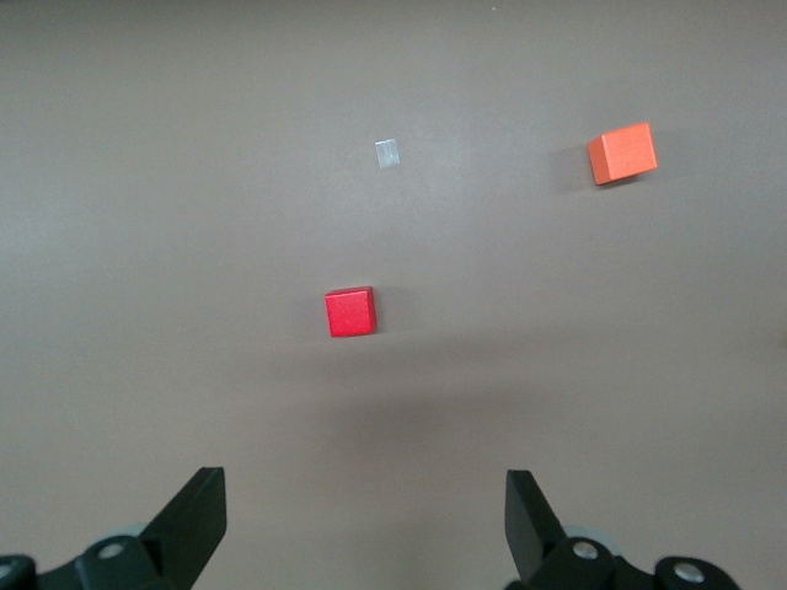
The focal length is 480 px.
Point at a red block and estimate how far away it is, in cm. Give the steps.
Location: (348, 306)
Edges: (328, 315), (374, 309)
Size in pixels = √((374 - 328)² + (315 - 309)²) = 46 px
Actual size ≈ 5.2 cm
Distance = focal length × actual size / size in pixels = 480 × 5.2 / 46 = 54.3 cm
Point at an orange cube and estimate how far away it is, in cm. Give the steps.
Location: (621, 153)
Edges: (616, 130), (628, 176)
Size in pixels = √((628 - 616)² + (176 - 130)²) = 48 px
Actual size ≈ 5.0 cm
Distance = focal length × actual size / size in pixels = 480 × 5.0 / 48 = 50.0 cm
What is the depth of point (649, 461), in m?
0.58
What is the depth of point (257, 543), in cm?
62.9
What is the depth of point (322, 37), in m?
0.54
